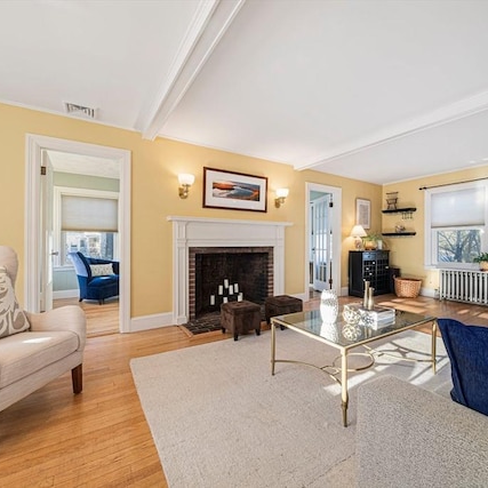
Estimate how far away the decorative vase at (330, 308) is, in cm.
237.7
